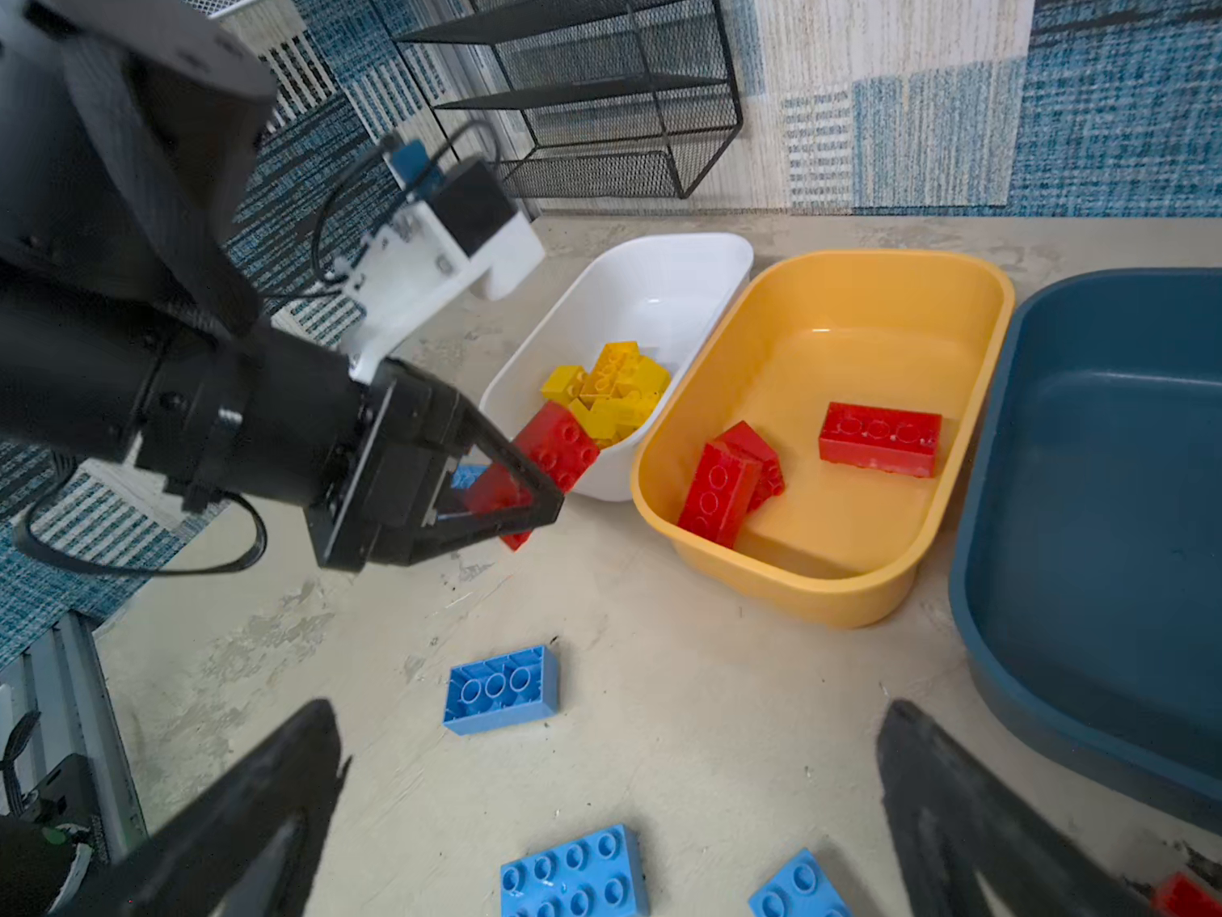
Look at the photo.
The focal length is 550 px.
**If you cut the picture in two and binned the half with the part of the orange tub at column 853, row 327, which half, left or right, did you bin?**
right

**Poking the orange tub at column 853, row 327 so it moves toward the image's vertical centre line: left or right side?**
right

